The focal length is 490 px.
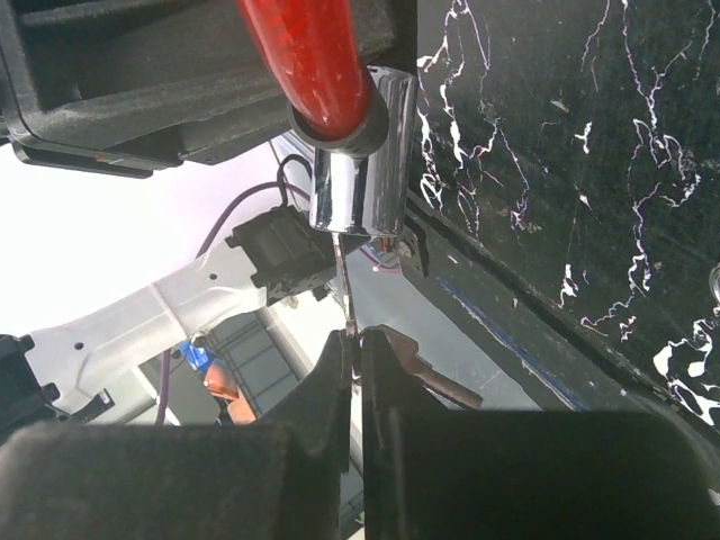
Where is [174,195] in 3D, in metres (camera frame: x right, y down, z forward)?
(-0.273, -0.110, 0.724)

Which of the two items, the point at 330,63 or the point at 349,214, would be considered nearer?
the point at 330,63

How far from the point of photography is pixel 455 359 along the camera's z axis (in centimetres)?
57.5

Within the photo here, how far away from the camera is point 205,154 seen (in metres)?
0.16

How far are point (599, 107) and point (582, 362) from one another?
0.643 feet

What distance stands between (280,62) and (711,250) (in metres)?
0.20

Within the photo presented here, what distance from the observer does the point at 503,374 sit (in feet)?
1.52

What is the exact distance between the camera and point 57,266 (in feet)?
2.31

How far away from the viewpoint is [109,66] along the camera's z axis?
0.364 ft

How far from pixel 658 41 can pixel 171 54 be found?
0.15m

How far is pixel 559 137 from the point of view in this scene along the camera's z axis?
22.8 centimetres

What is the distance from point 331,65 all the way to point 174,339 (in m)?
0.41

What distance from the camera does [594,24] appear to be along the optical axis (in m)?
0.18

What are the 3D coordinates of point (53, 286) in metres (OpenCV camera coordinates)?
(-0.453, 0.024, 0.723)

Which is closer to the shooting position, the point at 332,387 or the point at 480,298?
the point at 332,387

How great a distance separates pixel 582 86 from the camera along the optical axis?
0.20m

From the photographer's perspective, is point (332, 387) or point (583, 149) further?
point (583, 149)
